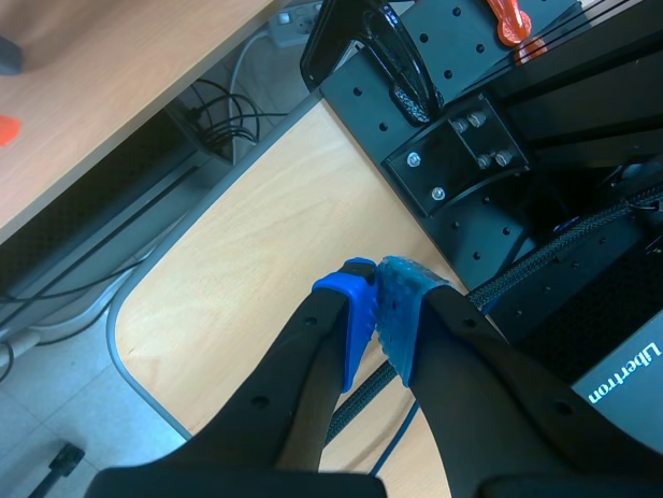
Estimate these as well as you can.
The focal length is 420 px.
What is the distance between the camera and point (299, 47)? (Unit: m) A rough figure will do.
Its depth is about 0.96 m.
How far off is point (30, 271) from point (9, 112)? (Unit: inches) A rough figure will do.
9 in
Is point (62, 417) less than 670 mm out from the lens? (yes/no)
no
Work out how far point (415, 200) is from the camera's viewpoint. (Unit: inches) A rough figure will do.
12 in or so.
